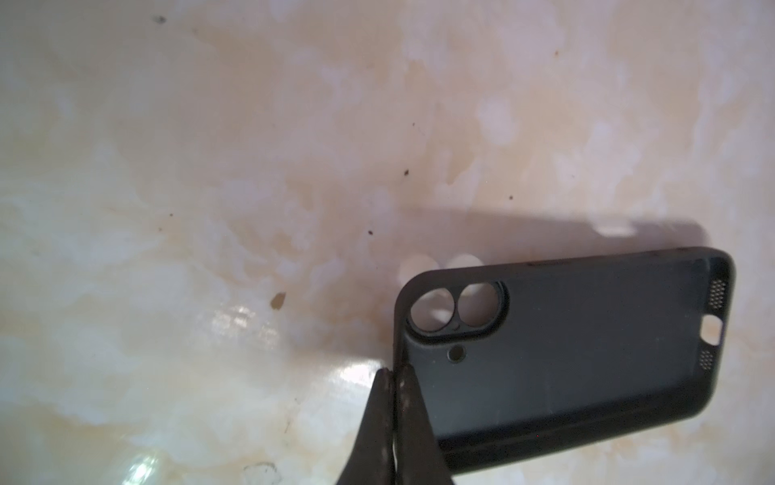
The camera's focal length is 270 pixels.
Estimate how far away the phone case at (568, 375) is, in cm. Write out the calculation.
Actual span ≈ 8.1 cm
Opposite edges: (558, 260), (575, 446)
Span in the image = √((575 − 558)² + (446 − 260)²) = 187 px
Distance from the camera = focal length × actual span / span in the image = 270 × 8.1 / 187 = 11.7 cm
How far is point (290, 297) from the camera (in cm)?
9.7
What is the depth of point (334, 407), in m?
0.108
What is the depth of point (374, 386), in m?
0.082
